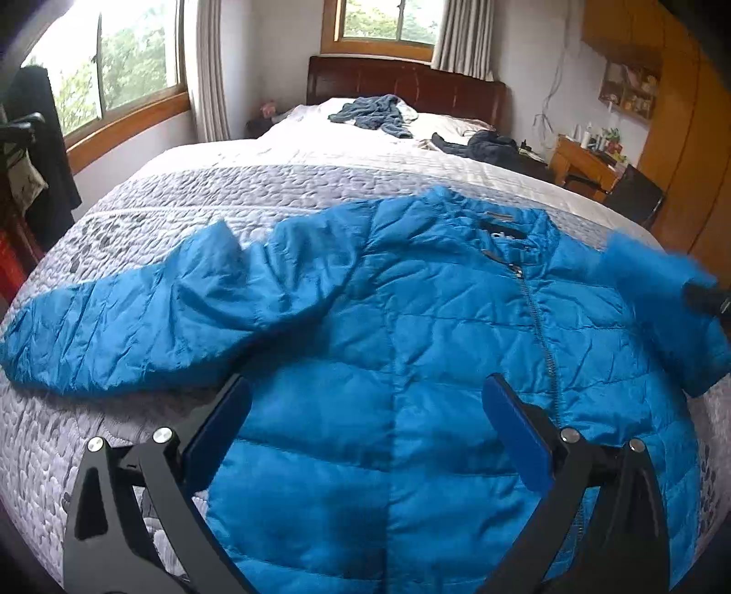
From where the picture was taken, the point at (286, 310) is about 0.18 meters away.
The distance between the lens and the point at (297, 423) is 0.15 meters.
Of the point at (197, 383) and the point at (251, 111), the one nearer the lens is the point at (197, 383).
The estimated distance from the point at (286, 310) to the point at (297, 423) is 0.07 meters.
The range offset of the point at (400, 498) beyond the point at (500, 384) is 0.02 meters.
Looking through the camera, the point at (428, 259) is about 0.27 meters away.
